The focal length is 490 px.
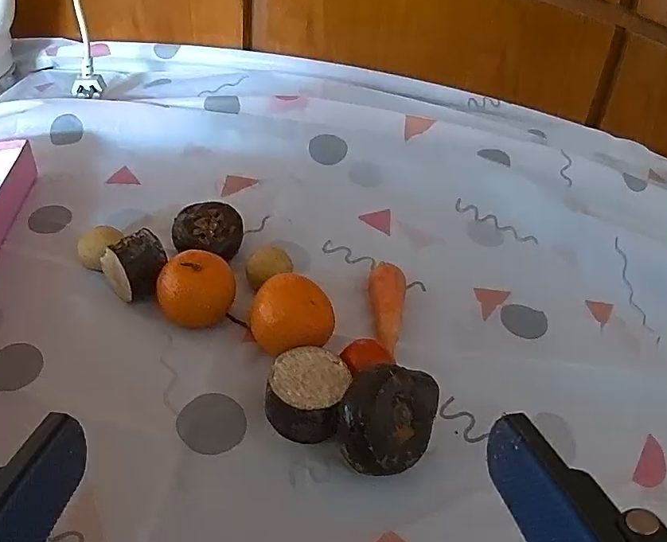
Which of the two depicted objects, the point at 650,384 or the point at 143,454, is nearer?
the point at 143,454

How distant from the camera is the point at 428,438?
0.191 m

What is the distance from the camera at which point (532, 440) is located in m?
0.094

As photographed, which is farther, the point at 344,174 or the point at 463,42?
the point at 463,42

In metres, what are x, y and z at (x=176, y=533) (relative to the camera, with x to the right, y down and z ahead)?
(-0.057, 0.099, 0.157)

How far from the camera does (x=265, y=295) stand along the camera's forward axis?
8.82 inches

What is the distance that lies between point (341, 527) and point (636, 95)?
1.688ft

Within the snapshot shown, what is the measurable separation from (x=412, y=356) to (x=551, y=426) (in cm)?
8.2

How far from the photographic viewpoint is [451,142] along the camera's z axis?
38.1 cm

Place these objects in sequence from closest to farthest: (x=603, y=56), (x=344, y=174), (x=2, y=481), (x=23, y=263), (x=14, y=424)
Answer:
(x=2, y=481), (x=14, y=424), (x=23, y=263), (x=344, y=174), (x=603, y=56)

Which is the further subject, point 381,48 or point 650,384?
point 381,48

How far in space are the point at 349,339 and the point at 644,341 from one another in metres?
0.201

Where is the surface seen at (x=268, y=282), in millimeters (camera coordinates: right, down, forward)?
(-31, 5, 231)

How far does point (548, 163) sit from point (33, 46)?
0.589 meters

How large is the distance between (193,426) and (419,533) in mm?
104

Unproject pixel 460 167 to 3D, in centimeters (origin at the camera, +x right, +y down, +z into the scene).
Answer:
(10.3, -8.2, 37.7)

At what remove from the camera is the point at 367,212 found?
33.5 centimetres

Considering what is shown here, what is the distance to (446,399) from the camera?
22.8 cm

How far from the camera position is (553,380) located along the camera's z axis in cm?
24.4

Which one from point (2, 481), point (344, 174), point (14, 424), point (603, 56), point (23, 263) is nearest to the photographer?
point (2, 481)

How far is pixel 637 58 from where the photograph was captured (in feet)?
1.354

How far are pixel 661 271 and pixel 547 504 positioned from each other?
0.998 ft

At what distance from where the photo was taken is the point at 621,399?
0.782 ft
